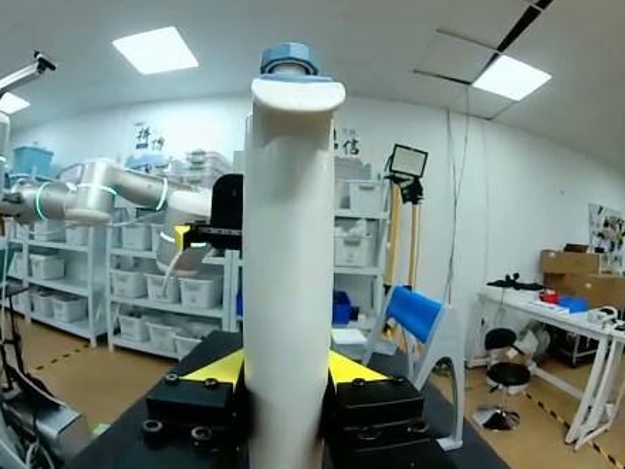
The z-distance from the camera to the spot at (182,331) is 219 cm.
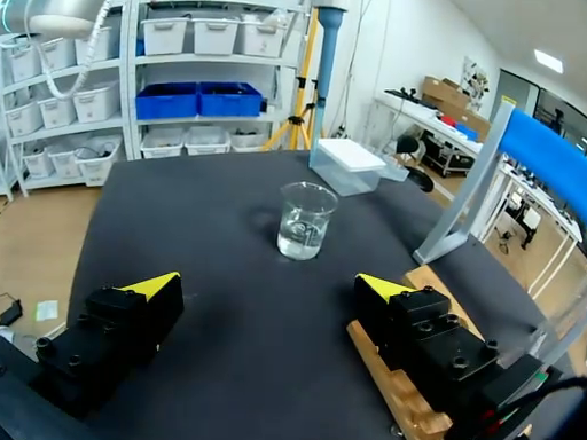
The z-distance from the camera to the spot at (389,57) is 219 cm.
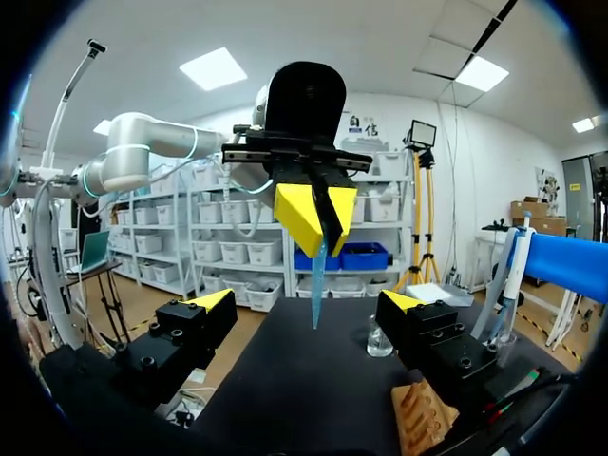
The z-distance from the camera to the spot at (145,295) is 195 cm.
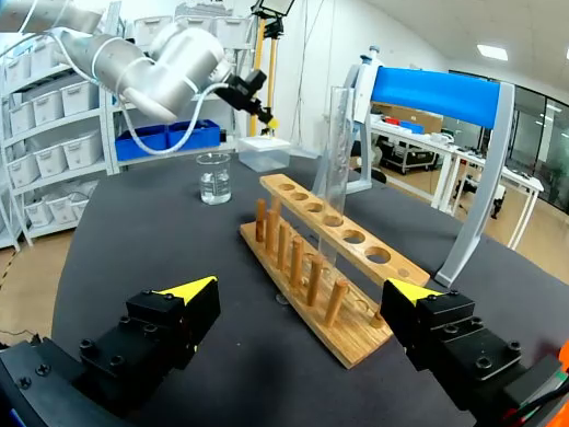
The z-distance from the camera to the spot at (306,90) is 248 cm.
